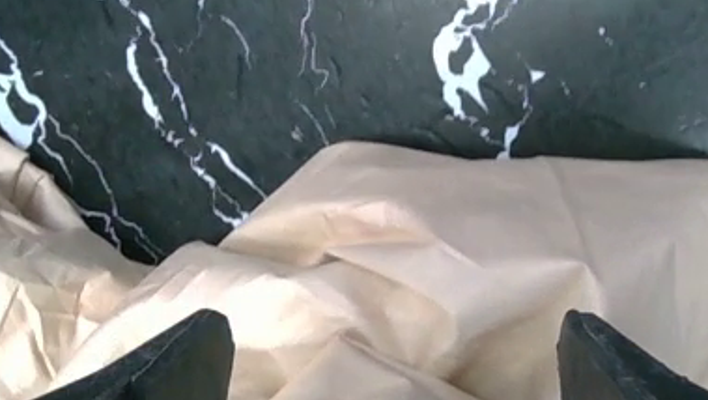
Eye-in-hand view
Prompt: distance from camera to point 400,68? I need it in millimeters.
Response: About 247 mm.

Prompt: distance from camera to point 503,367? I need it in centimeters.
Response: About 18.0 cm.

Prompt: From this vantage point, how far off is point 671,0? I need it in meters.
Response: About 0.219 m.

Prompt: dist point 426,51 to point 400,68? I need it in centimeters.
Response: About 1.0 cm.

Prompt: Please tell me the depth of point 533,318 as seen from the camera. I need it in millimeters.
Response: About 178 mm.

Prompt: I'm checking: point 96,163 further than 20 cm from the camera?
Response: Yes.

